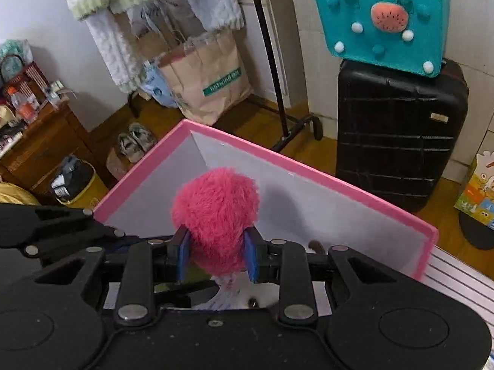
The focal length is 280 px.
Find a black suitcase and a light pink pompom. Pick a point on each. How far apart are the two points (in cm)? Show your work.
Black suitcase: pixel (401, 121), depth: about 57.6 cm
Light pink pompom: pixel (216, 204), depth: about 13.5 cm
Offset in the image plane: about 47.8 cm
Depth offset = 57.6 - 13.5 = 44.1 cm
Straight-line distance = sqrt(offset in the image plane^2 + depth offset^2) = sqrt(47.8^2 + 44.1^2) = 65.0 cm
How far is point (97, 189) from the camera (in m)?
1.08
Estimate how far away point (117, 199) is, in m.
0.21
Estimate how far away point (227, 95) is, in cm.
112.2
